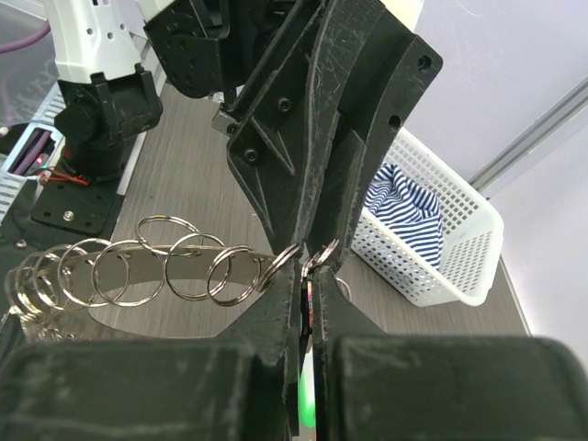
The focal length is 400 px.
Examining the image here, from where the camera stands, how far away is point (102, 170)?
474 millimetres

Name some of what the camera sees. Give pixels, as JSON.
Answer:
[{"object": "tagged key", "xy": [307, 311]}]

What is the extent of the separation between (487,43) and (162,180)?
23.28 inches

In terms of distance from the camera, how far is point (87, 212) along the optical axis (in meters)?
0.460

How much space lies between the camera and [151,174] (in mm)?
541

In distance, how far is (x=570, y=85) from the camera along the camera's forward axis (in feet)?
2.444

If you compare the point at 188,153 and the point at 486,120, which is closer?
the point at 188,153

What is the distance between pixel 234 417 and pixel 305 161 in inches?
5.21

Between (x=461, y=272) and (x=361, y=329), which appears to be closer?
(x=361, y=329)

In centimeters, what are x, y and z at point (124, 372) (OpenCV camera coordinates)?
(-1.4, 1.3, 3.4)

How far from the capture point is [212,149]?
0.619m

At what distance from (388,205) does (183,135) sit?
338mm

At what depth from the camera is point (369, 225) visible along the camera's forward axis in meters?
0.535

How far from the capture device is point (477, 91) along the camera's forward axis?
2.474 ft

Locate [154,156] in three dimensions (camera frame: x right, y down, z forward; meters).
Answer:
(-0.191, -0.088, 0.561)

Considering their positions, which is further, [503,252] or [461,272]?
[503,252]

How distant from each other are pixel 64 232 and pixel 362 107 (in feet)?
1.269

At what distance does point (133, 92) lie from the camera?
0.412 m
